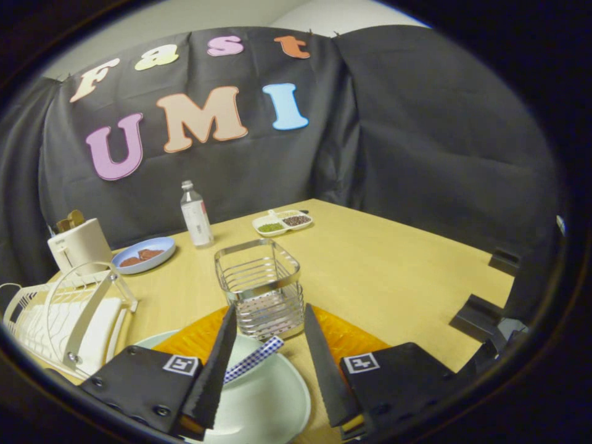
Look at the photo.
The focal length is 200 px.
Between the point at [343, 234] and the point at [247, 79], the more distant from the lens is the point at [247, 79].
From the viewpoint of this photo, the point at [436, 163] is 0.665m away.
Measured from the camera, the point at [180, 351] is 0.068m away.
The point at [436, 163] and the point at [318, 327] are 0.888m apart.
